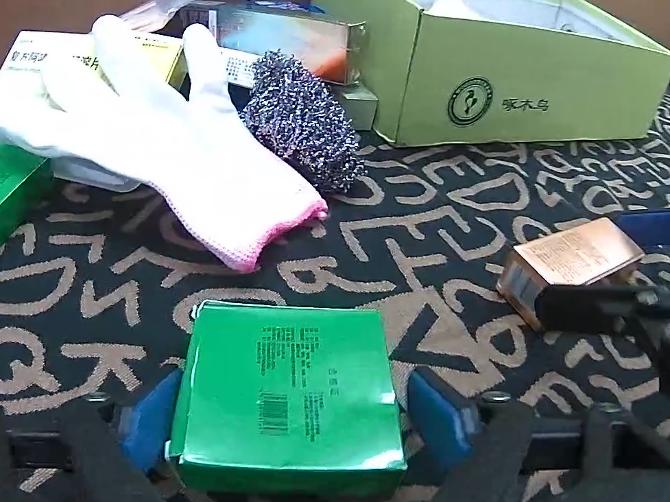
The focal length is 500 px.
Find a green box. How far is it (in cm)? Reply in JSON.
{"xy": [289, 391], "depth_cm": 13.3}
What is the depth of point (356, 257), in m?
0.22
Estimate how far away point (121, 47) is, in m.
0.22
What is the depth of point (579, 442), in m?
0.08
